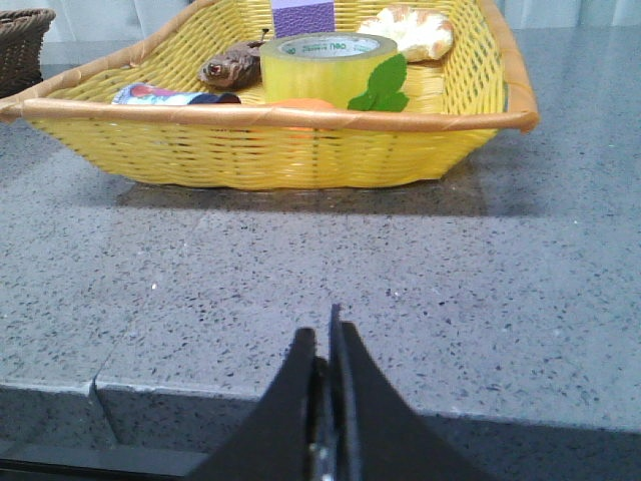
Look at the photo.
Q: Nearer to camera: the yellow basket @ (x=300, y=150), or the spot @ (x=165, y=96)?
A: the yellow basket
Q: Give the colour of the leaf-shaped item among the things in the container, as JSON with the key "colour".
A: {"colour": "green"}
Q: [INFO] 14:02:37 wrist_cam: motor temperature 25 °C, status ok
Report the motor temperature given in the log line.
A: 25 °C
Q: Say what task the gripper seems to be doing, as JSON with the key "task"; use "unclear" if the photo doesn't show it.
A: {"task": "unclear"}
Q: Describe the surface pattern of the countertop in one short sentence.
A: The countertop is grey with fine dark and light speckles.
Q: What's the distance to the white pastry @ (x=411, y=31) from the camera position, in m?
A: 0.472 meters
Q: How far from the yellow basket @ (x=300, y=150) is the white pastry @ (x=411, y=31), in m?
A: 0.268 meters
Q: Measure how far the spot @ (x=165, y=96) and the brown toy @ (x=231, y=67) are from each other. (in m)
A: 0.156 meters
